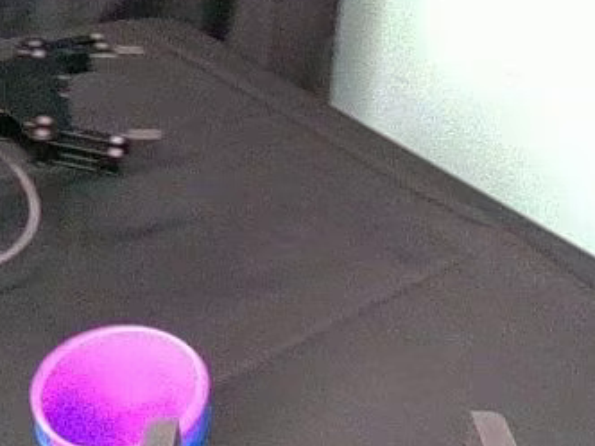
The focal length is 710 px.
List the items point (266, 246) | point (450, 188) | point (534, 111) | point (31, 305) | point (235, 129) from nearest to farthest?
1. point (31, 305)
2. point (266, 246)
3. point (450, 188)
4. point (235, 129)
5. point (534, 111)

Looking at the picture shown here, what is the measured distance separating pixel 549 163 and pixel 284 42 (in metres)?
0.38

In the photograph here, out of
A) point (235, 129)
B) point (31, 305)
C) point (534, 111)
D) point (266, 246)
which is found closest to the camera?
point (31, 305)

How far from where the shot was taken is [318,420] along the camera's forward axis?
1.242 ft

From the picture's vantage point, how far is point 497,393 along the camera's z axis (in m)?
0.40

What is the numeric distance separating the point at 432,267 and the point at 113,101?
36.8 centimetres

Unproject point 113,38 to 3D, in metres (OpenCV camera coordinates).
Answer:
(-0.220, -0.221, 0.835)

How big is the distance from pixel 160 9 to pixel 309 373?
2.085 ft

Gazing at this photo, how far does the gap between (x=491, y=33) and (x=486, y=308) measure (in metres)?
0.49

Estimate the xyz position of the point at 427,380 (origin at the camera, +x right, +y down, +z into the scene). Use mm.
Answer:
(74, 90, 407)

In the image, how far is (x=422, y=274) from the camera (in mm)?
490

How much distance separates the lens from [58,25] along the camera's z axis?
2.823 ft

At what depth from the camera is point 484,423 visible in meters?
0.17

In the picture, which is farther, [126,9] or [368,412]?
[126,9]

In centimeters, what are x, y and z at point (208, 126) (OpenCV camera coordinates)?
(-8.3, -9.1, 65.7)

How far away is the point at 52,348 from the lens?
40.8 centimetres

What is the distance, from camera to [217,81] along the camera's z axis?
747 millimetres

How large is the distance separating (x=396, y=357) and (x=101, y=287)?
7.60 inches

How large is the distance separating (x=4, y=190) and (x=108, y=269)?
0.448 ft

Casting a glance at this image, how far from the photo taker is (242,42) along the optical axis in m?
0.98

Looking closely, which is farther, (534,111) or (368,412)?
(534,111)

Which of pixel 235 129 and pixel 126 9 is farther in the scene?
pixel 126 9

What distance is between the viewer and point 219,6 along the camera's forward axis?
3.077 feet
